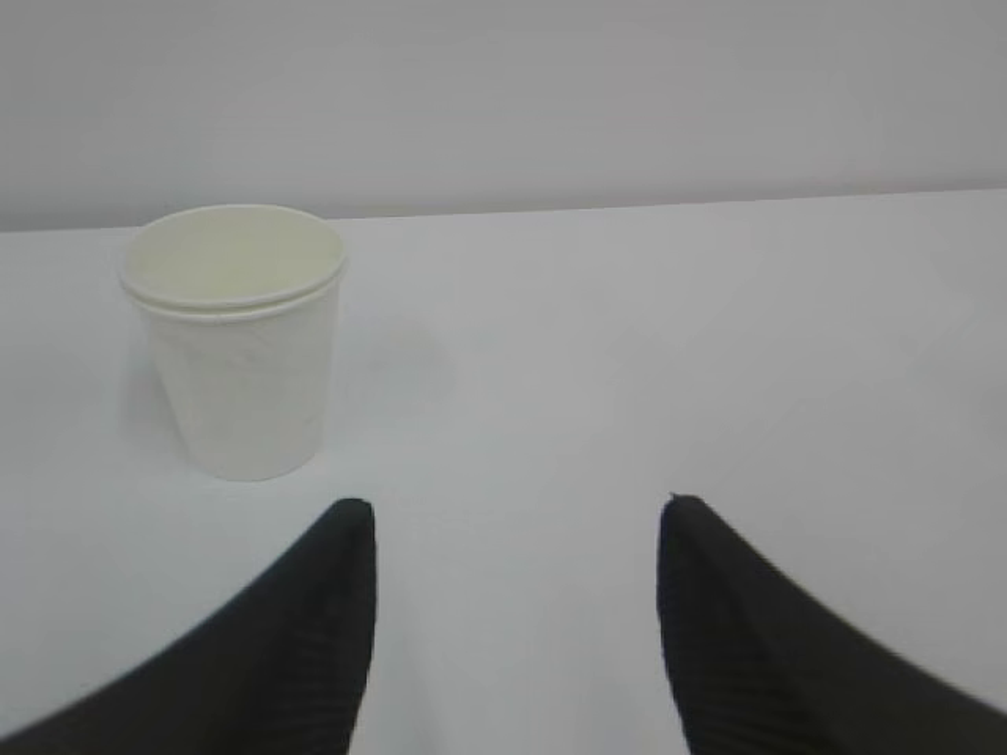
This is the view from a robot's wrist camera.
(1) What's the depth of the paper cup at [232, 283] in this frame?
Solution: 29.4 cm from the camera.
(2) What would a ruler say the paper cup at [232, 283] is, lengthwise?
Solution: Best guess, 10.2 cm.
